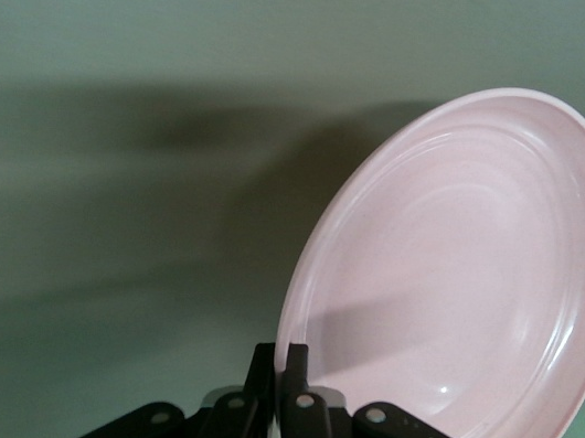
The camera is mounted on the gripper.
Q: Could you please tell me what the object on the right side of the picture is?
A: A pink plate
Q: distance camera the surface at (440, 13)
Use cm. Roughly is fine. Return JSON.
A: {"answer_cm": 22}
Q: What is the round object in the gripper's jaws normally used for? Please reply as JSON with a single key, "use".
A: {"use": "serving or eating food"}
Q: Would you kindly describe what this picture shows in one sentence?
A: A black gripper holds a pale pink plate by its edge in front of a plain grey-green surface, with dark shadows to the left.
Q: Say whether the surface at (32, 17) sits closer to the lens than the surface at (83, 410) does. Return JSON.
A: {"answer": true}
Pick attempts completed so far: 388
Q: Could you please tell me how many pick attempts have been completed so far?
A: 388 pick attempts
Q: Could you estimate how far the surface at (456, 428) is from the camera? Use cm. Roughly is fine. Return JSON.
A: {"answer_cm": 20}
Q: From where this photo was taken, how far away is the pink plate at (481, 280)? Use cm. Roughly is fine. Return JSON.
A: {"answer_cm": 18}
